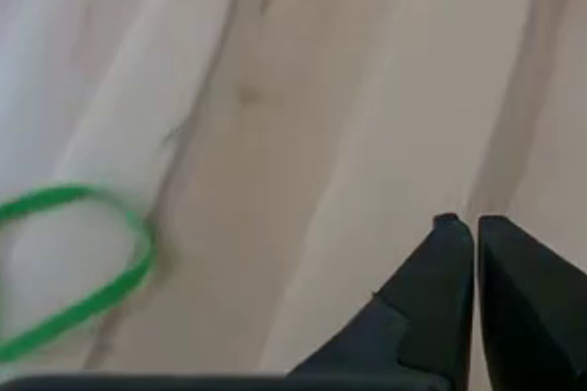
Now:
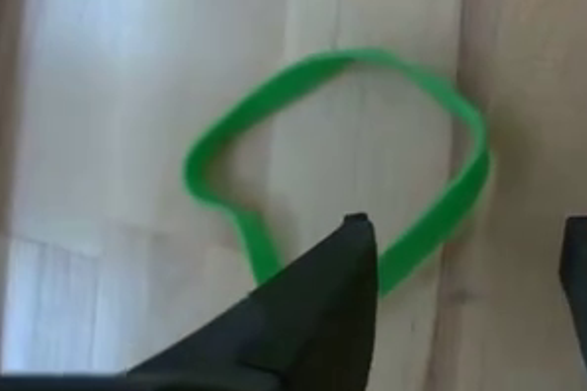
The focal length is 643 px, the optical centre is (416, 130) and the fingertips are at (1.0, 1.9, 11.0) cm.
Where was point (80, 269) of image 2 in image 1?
out of view
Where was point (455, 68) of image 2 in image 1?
[149, 213]
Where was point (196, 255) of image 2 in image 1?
out of view
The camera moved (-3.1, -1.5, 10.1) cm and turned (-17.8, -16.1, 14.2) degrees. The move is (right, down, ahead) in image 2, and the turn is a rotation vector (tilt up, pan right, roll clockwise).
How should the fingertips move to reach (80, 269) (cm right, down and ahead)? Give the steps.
Match in image 1: out of view, so can't triangulate
Depth ≈ 14.6 cm
Right of the camera = (x - centre x) × depth / focal length = (80 - 416) × 14.6 / 643 = -7.6 cm
Down from the camera = (y - centre y) × depth / focal length = (269 - 130) × 14.6 / 643 = 3.2 cm
From the fingertips = (right, down, depth) - fingertips = (-7.6, 3.2, 14.6) - (1.0, 1.9, 11.0) = (-8.6, 1.3, 3.6) cm
Between the fingers? no
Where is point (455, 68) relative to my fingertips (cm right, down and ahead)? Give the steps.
Match in image 1: (149, 213)
Lens distortion: small
Without the rotation = (149, 213) rotated by (17.8, 16.1, -14.2) degrees = (345, 51)
Disparity in x = 345 - 455 = -110 px
Pixels from centre = 345 - 416 = -71 px
Depth = (focal length × move right - pixels from centre × move ahead) / disparity = (643 × (-3.1) - (-71) × 10.1) / (-110) = (-1993.3 - (-717.1)) / (-110) = -1276.2 / (-110) = 11.6 cm
Right of the camera = (x - centre x) × depth / focal length = (455 - 416) × 11.6 / 643 = 0.7 cm
Down from the camera = (y - centre y) × depth / focal length = (68 - 130) × 11.6 / 643 = -1.1 cm
From the fingertips = (right, down, depth) - fingertips = (0.7, -1.1, 11.6) - (1.0, 1.9, 11.0) = (-0.3, -3.0, 0.6) cm
Between the fingers? no
